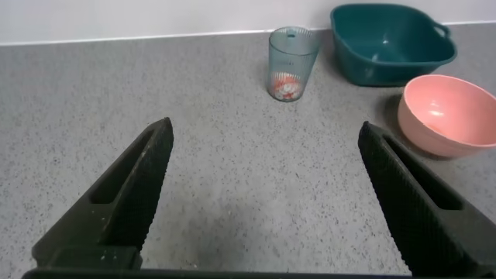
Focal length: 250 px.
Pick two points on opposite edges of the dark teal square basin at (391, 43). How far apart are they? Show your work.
Physical size ≈ 21.1 cm
Opposite edges: (334, 45), (454, 45)
Size in pixels = 454 - 334 = 120 px
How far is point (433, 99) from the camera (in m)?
0.427
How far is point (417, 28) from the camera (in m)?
0.521
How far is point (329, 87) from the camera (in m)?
0.502
